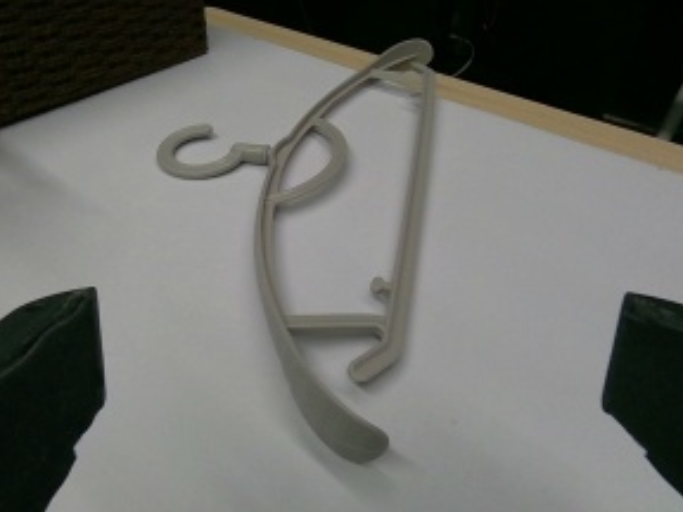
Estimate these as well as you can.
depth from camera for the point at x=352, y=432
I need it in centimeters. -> 19.9 cm
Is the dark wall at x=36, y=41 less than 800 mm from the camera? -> yes
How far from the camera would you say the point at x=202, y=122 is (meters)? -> 0.406 m
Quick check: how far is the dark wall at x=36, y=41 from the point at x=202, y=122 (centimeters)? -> 13.6 cm
